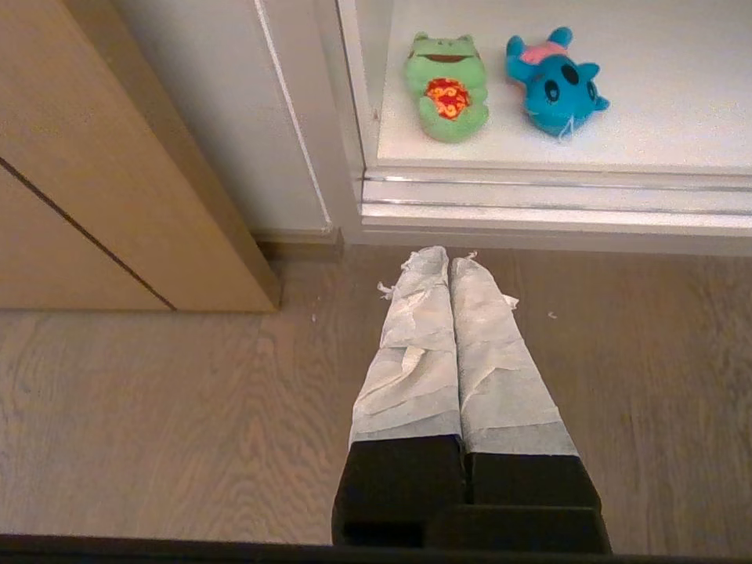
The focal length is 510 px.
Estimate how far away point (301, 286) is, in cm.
78.3
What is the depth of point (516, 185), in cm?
76.2
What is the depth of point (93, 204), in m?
0.490
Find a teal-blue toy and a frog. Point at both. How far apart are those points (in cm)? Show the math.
Teal-blue toy: pixel (563, 100), depth: about 71.7 cm
Frog: pixel (445, 69), depth: about 75.3 cm
Difference across the image: about 17.5 cm
Depth difference = 75.3 - 71.7 = 3.6 cm
Total distance = sqrt(difference across the image^2 + depth difference^2) = sqrt(17.5^2 + 3.6^2) = 17.9 cm
